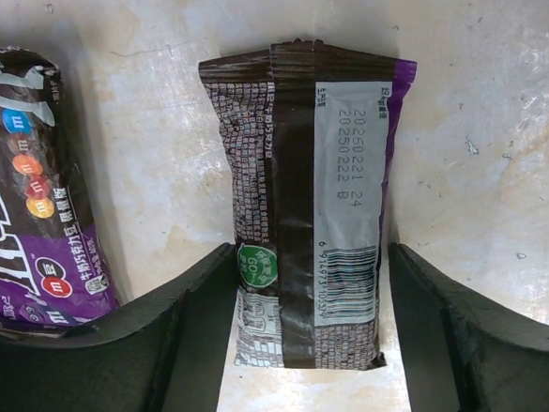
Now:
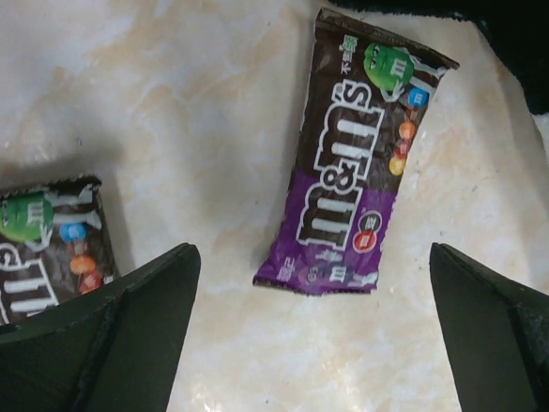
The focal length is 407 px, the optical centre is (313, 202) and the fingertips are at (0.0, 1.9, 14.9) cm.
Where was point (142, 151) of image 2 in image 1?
[124, 38]
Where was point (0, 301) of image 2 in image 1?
out of view
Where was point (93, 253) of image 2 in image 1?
[41, 154]
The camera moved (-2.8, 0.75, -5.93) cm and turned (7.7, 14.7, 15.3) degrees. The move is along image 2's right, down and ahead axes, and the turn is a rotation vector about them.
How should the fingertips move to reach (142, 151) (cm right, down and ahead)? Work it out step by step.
Same point in image 1: (124, 38)
Lens distortion: small
Corrected for the turn = (124, 38) rotated by (-7.7, -14.7, -15.3) degrees = (-49, 152)
Parallax in x = -49 - 142 = -191 px
Pixels from centre = -49 - 313 = -362 px
Depth = (focal length × move right - pixels from centre × move ahead) / parallax = (407 × (-2.8) - (-362) × (-5.93)) / (-191) = (-1139.6 - 2146.66) / (-191) = -3286.26 / (-191) = 17.2 cm
Right of the camera = (x - centre x) × depth / focal length = (142 - 313) × 17.2 / 407 = -7.2 cm
Down from the camera = (y - centre y) × depth / focal length = (151 - 202) × 17.2 / 407 = -2.2 cm
From the fingertips = (right, down, depth) - fingertips = (-7.2, -2.2, 17.2) - (0.0, 1.9, 14.9) = (-7.2, -4.1, 2.3) cm
If I closed now, would that point be between the fingertips? no
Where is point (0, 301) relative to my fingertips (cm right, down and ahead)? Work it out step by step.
Same point in image 1: out of view, so can't triangulate
Estimated depth ≈ 16.1 cm
Right of the camera ≈ -12.6 cm
Down from the camera ≈ 4.0 cm
From the fingertips = (right, down, depth) - fingertips = (-12.6, 4.0, 16.1) - (0.0, 1.9, 14.9) = (-12.6, 2.1, 1.2) cm
If I closed now, would that point be between the fingertips? no
